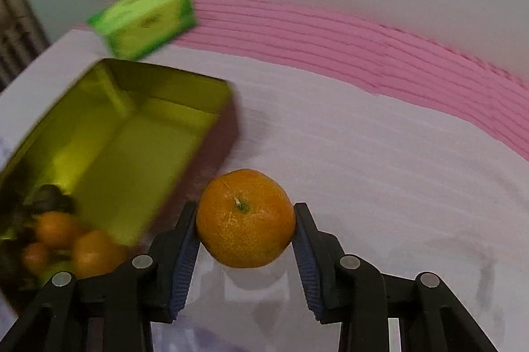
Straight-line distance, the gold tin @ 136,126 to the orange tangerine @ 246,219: 20.1 cm.
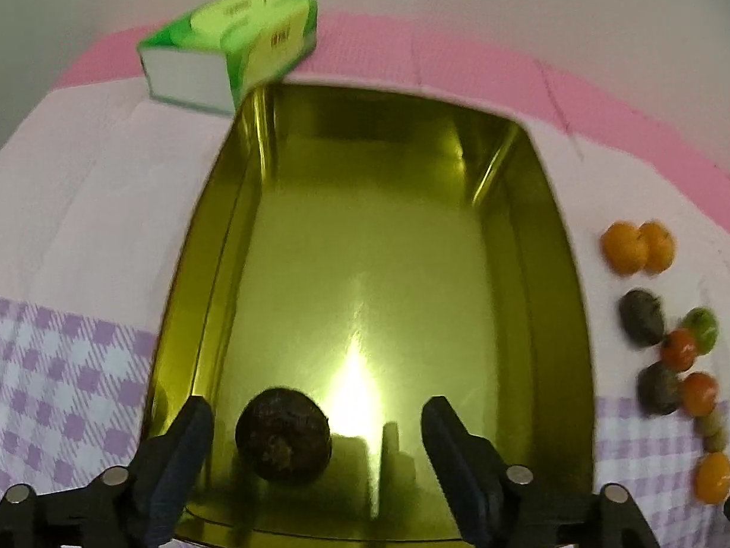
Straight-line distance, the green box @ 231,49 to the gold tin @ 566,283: 24.6 cm.
